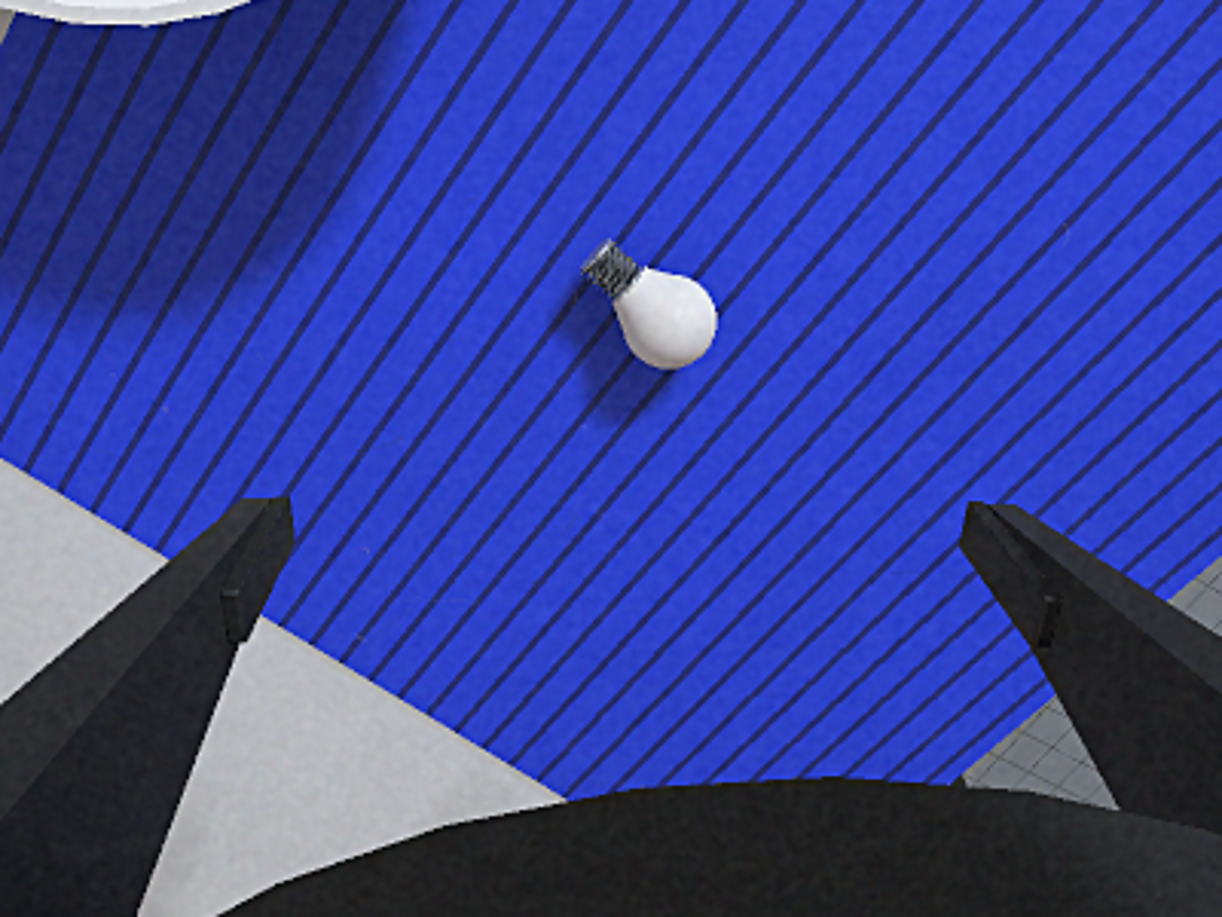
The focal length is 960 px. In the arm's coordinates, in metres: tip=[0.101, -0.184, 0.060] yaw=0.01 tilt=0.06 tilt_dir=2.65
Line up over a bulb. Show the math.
Bulb: pixel (655, 307)
Going straight down, the gripper lands at: (621, 290)
Gap right in the image ≈ 0.009 m
Gap up in the image ≈ -0.003 m
Image right, in the arm's axes = (cos(yaw), sin(yaw)) = (cos(0.01), sin(0.01)) = (1.000, 0.010)
Image up, in the arm's axes = (-sin(yaw), cos(yaw)) = (-0.010, 1.000)
Move = gap right × image right + gap up × image up = 0.009 × (1.000, 0.010) + (-0.003) × (-0.010, 1.000) = (0.009, -0.003) m
New position = tip + move = (0.101, -0.184) + (0.009, -0.003) = (0.110, -0.187) m
Distance to move = √(0.009² + (-0.003)²) = 0.009 m
Lined up to begin with (within 0.02 m)? 0.009 < 0.02, so yes
